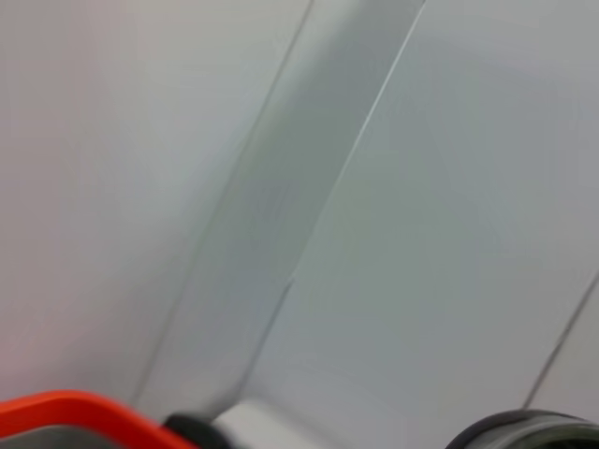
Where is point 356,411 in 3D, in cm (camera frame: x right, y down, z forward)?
(9.9, 29.1, 91.0)

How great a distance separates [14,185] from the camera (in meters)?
0.326

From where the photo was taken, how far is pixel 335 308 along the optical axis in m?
0.921

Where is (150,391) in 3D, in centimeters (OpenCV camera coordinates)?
(-15.4, 17.5, 61.6)

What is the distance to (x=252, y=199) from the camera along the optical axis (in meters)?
0.638

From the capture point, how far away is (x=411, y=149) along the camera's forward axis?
0.885 metres

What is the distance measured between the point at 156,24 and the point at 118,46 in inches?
1.33

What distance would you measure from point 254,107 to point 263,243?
0.243 meters

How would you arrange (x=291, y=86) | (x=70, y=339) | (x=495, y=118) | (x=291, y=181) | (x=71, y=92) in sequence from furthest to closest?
(x=495, y=118)
(x=291, y=181)
(x=291, y=86)
(x=70, y=339)
(x=71, y=92)

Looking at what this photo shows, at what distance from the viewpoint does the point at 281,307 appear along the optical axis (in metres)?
0.954

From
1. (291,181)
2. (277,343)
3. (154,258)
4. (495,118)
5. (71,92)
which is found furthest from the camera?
(277,343)

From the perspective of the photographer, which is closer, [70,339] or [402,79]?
[70,339]

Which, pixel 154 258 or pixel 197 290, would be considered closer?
pixel 154 258

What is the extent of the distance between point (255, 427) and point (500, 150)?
0.549 m

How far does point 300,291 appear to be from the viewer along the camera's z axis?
943 millimetres

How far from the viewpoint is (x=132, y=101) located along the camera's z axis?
38.1 centimetres

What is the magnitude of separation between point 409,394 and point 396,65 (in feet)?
1.676

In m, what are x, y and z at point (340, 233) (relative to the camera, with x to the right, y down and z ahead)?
(0.076, 0.008, 0.921)

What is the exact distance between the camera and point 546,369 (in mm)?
813

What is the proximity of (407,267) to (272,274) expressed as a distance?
0.212 m

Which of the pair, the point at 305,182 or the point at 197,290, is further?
the point at 305,182

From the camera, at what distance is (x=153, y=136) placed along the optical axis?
419 millimetres

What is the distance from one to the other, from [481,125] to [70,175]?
65.4 centimetres
